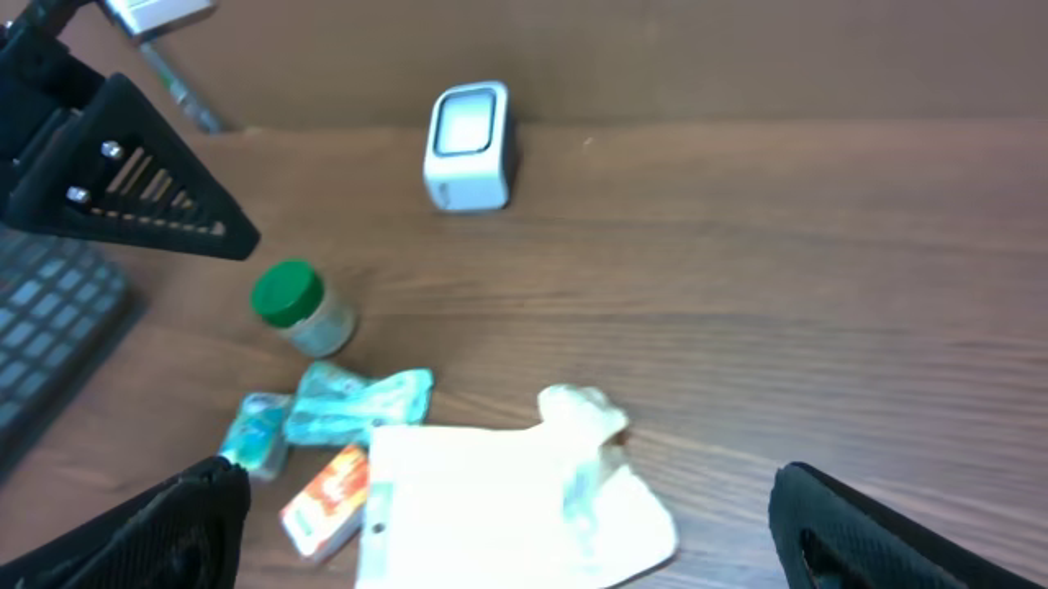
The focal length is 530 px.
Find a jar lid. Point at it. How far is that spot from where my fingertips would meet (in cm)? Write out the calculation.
Where the fingertips would meet: pixel (518, 487), depth ≈ 9.5 cm
Jar lid: pixel (289, 287), depth ≈ 48.8 cm
Forward = object depth − fingertip depth = 48.8 − 9.5 = 39.3 cm
Right of the fingertips ≈ -21.2 cm
Down from the fingertips ≈ -3.9 cm
Total distance = √(forward² + right² + down²) = √(39.3² + (-21.2)² + (-3.9)²) = 44.8 cm
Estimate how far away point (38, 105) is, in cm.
18.9
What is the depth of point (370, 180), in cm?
71.0
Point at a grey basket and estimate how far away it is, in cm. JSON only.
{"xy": [63, 285], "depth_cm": 57.2}
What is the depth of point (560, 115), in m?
0.659
